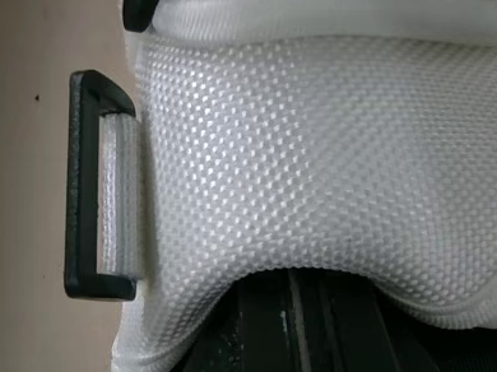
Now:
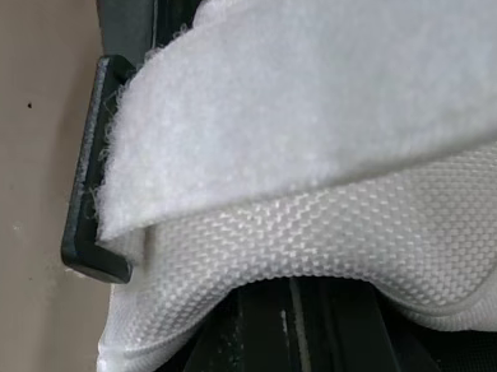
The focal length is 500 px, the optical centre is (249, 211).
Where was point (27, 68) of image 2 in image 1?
[34, 66]
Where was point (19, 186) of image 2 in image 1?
[29, 189]
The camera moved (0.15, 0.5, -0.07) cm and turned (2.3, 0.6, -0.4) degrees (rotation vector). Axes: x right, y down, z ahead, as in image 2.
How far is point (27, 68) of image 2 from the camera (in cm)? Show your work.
Same point in image 1: (34, 66)
Lens distortion: small
Corrected for the turn = (34, 66) rotated by (-2.3, -0.6, 0.4) degrees = (31, 85)
Disparity in y = 85 - 68 = 17 px
Pixels from centre = 85 - 211 = -126 px
Depth = (focal length * move down - pixels from centre * move ahead) / disparity = (500 * 0.5 - (-126) * (-0.07)) / 17 = (250 - 8.82) / 17 = 241.18 / 17 = 14.2 cm
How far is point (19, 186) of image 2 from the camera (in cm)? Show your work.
Same point in image 1: (29, 189)
Lens distortion: small
Corrected for the turn = (29, 189) rotated by (-2.3, -0.6, 0.4) degrees = (23, 207)
Disparity in y = 207 - 186 = 21 px
Pixels from centre = 207 - 211 = -4 px
Depth = (focal length * move down - pixels from centre * move ahead) / disparity = (500 * 0.5 - (-4) * (-0.07)) / 21 = (250 - 0.28) / 21 = 249.72 / 21 = 11.9 cm
